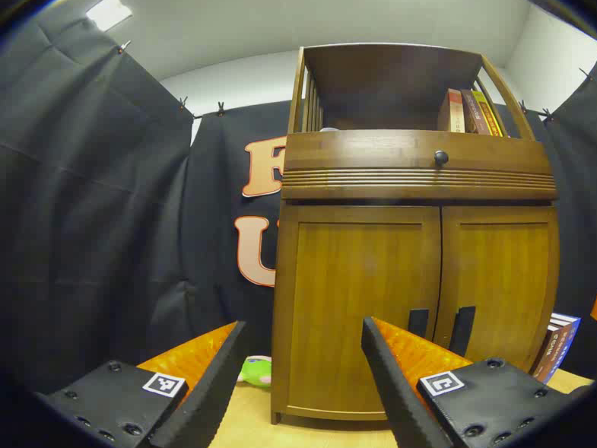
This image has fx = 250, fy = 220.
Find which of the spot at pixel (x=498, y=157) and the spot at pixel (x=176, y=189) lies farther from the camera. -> That would be the spot at pixel (x=176, y=189).
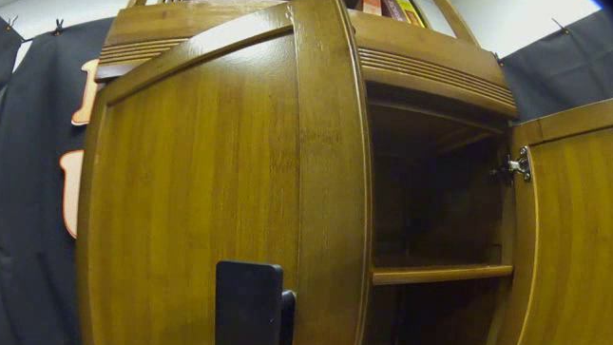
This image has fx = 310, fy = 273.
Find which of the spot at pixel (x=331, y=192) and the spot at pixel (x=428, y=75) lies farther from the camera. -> That would be the spot at pixel (x=428, y=75).
